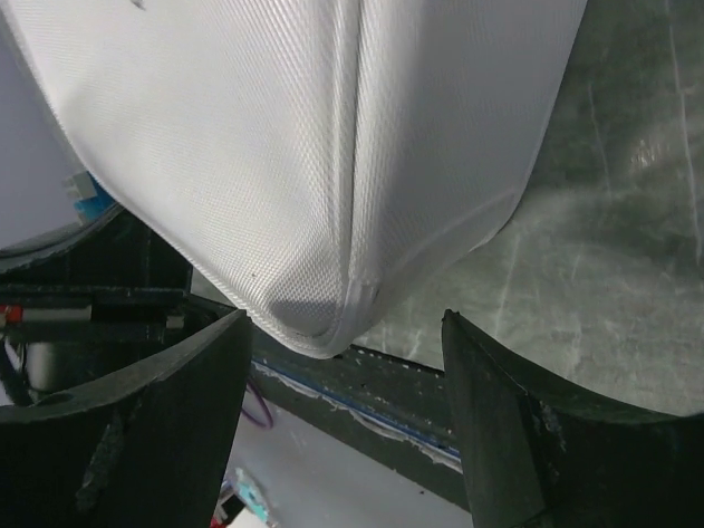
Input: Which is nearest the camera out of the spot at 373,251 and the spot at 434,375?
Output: the spot at 373,251
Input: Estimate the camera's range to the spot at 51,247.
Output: 0.239 m
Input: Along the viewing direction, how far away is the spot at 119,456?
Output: 0.070 m
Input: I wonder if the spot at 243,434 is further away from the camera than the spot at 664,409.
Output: yes
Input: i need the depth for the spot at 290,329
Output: 0.128 m
